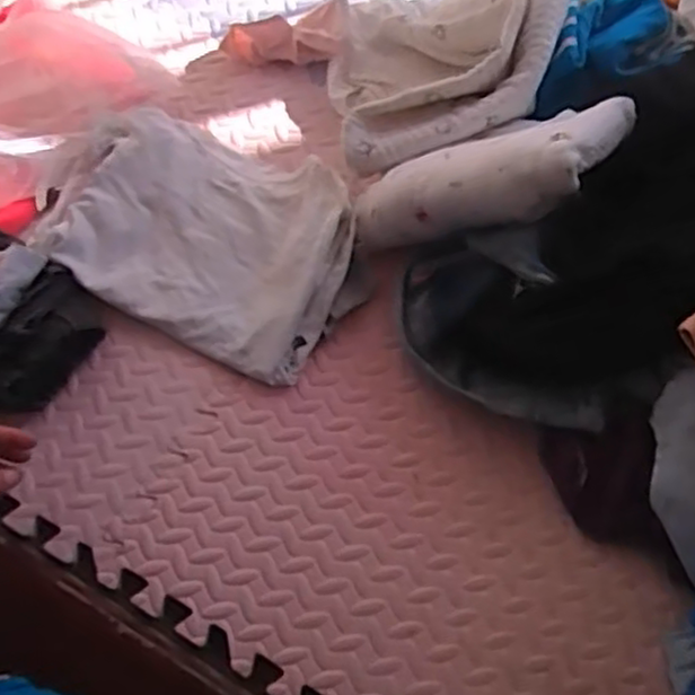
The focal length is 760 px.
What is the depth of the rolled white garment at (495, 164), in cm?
71.7
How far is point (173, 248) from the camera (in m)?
0.764
